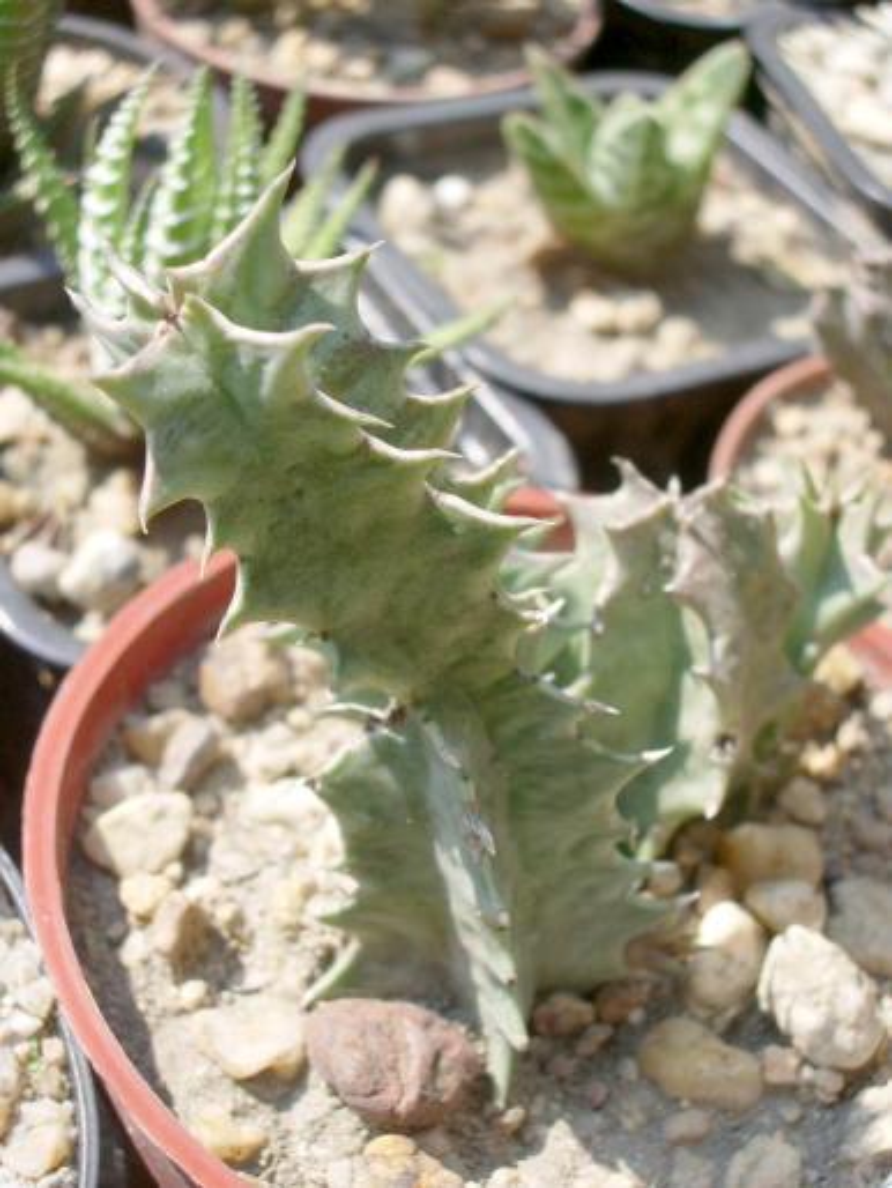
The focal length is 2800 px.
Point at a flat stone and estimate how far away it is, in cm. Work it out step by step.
Location: (391, 1062)
Endpoints: (308, 1029), (467, 1089)
Apparent span = sqrt((467 - 308)**2 + (1089 - 1029)**2) = 170 px
Real span ~ 1.8 cm
Depth = focal length * real span / apparent span = 2800 * 1.8 / 170 = 29.6 cm
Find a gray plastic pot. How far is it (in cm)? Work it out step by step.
Location: (578, 405)
Endpoints: (338, 119), (736, 396)
Apparent span = sqrt((736 - 338)**2 + (396 - 119)**2) = 485 px
Real span ~ 6.7 cm
Depth = focal length * real span / apparent span = 2800 * 6.7 / 485 = 38.7 cm
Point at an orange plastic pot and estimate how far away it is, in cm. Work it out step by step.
Location: (65, 789)
Endpoints: (65, 1011), (530, 491)
Apparent span = sqrt((530 - 65)**2 + (1011 - 491)**2) = 698 px
Real span ~ 7.8 cm
Depth = focal length * real span / apparent span = 2800 * 7.8 / 698 = 31.3 cm
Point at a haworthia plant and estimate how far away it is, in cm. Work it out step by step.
Location: (627, 158)
Endpoints: (544, 204), (747, 77)
Apparent span = sqrt((747 - 544)**2 + (204 - 77)**2) = 239 px
Real span ~ 3.4 cm
Depth = focal length * real span / apparent span = 2800 * 3.4 / 239 = 39.8 cm
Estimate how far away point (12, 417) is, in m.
0.367
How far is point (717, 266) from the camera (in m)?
0.417
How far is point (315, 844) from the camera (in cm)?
31.2
